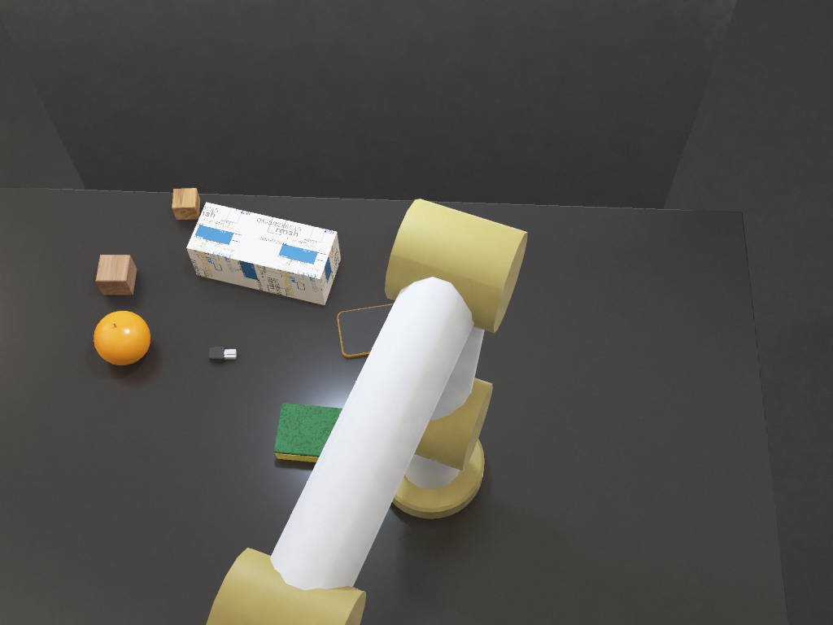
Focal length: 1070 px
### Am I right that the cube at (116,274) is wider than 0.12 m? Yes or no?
No

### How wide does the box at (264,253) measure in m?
0.10

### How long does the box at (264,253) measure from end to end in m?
0.20

